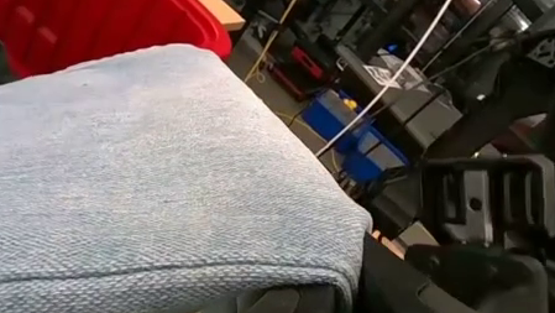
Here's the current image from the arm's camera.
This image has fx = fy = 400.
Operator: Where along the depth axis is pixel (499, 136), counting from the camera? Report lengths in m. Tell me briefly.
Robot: 0.495 metres, roughly.
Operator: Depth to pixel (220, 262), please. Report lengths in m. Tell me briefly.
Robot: 0.076 metres or so.
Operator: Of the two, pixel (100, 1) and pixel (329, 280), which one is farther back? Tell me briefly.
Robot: Probably pixel (100, 1).
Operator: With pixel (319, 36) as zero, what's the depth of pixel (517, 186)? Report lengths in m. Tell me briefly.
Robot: Close to -3.059 metres.
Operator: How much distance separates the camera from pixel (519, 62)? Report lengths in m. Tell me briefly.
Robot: Pixel (519, 62) sits about 0.454 metres away.
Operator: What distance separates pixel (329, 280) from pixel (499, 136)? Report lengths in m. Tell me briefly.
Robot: It's about 0.505 metres.
